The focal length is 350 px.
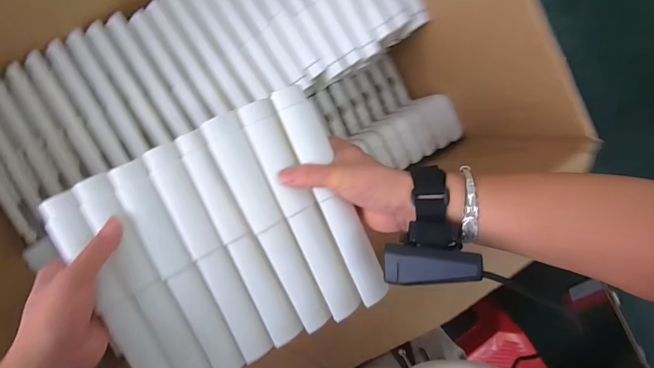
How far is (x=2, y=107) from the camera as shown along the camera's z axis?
1.507ft

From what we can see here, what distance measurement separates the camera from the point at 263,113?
0.302 meters

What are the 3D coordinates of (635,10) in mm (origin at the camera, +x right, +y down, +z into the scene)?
(488, -274, 549)

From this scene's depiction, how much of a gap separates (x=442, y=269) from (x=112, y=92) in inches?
19.14

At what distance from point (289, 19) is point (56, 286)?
0.425 metres

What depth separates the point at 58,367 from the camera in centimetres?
24.4

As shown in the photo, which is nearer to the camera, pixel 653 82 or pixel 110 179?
pixel 110 179

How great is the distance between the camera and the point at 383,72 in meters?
0.717

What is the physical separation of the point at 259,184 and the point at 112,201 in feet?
0.398

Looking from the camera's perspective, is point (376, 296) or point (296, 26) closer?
point (376, 296)

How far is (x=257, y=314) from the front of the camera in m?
0.308

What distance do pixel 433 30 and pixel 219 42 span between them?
32.0 centimetres

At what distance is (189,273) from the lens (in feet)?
0.991

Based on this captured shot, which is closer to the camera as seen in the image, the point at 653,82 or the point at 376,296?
the point at 376,296

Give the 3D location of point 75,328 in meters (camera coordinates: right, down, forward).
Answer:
(-0.186, 0.107, 0.258)

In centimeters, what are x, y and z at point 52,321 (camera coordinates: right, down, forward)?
(-19.3, 9.7, 24.5)

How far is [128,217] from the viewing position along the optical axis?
0.289 meters

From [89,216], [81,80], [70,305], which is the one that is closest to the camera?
[70,305]

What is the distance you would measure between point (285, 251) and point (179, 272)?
0.304ft

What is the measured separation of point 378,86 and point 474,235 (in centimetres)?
52.3

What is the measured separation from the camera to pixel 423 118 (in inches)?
23.73

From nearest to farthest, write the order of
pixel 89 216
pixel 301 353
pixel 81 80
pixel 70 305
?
pixel 70 305, pixel 89 216, pixel 81 80, pixel 301 353

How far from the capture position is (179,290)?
0.990 ft
